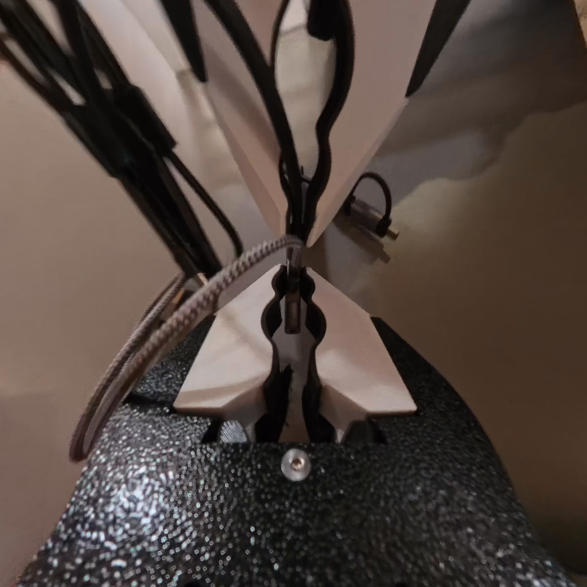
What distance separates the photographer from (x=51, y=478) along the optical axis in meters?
0.17

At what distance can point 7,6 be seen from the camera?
68 millimetres

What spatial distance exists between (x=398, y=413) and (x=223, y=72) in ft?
0.34

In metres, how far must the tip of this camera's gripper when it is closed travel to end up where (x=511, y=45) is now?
0.23

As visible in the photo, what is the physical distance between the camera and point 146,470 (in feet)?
0.17

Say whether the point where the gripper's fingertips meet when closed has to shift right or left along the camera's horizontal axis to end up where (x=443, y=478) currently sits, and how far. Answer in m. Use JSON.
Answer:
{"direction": "right", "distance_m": 0.029}

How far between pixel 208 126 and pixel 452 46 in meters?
0.20

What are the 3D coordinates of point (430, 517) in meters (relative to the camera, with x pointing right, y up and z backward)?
(0.024, -0.039, -0.043)

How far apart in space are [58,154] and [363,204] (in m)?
0.30

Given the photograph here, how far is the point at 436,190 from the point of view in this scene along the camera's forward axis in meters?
0.16

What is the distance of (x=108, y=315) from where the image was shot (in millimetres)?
192

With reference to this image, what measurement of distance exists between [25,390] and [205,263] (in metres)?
0.21

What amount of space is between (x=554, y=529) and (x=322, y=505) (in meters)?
0.15

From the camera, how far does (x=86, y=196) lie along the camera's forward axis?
0.23 metres

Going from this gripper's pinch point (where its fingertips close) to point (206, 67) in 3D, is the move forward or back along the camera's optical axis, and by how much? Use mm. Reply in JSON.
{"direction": "back", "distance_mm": 85}

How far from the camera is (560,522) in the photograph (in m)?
0.11

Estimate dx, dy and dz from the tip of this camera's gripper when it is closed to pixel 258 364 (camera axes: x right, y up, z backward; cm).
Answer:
(-1.1, -3.7, 7.6)

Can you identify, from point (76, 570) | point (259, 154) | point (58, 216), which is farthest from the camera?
point (58, 216)

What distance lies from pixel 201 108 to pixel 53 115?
0.18m

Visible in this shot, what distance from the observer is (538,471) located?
0.12 meters

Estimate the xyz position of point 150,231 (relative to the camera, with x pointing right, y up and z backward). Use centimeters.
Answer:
(-11.8, 5.1, -20.3)

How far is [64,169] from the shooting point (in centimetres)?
24.0

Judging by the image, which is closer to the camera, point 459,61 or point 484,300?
point 484,300

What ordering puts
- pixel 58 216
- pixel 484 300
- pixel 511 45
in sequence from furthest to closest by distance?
pixel 58 216 → pixel 511 45 → pixel 484 300

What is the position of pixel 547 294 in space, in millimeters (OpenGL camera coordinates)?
(141, 0, -137)

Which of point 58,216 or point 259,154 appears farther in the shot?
point 58,216

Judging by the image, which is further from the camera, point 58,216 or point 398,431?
point 58,216
